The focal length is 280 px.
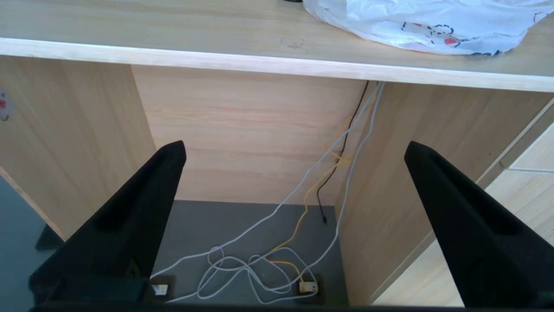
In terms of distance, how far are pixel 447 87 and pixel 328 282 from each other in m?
0.816

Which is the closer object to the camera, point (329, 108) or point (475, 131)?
point (475, 131)

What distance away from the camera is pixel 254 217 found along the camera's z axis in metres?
1.241

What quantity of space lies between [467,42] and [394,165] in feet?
1.528

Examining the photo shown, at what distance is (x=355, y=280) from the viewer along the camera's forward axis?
1.004 m

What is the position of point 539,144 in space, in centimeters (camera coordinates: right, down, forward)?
(35.9, -2.5, 39.6)

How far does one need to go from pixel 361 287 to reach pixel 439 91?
0.662 metres

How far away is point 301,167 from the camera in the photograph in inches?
44.51

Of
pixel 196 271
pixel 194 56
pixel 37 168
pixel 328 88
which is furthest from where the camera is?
pixel 196 271

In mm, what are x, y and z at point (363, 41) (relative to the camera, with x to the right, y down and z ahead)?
(104, -146, 350)

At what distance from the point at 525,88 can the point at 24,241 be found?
1.495 metres

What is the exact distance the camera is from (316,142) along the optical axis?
3.409 ft

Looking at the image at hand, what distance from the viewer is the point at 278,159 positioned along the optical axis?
109.9 centimetres

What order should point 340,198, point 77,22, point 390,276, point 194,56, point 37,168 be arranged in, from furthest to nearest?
point 340,198 > point 390,276 > point 37,168 > point 77,22 > point 194,56

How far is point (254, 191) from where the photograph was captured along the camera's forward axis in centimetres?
123.8

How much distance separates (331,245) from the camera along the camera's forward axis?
1182 mm

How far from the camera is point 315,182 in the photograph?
1183 millimetres

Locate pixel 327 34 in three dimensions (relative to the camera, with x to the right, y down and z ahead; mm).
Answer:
(63, -159, 360)

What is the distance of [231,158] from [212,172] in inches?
4.43

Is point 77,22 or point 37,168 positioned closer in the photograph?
point 77,22

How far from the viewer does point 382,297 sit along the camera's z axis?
0.827m

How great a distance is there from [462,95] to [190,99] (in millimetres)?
723

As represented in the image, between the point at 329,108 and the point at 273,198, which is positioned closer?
the point at 329,108
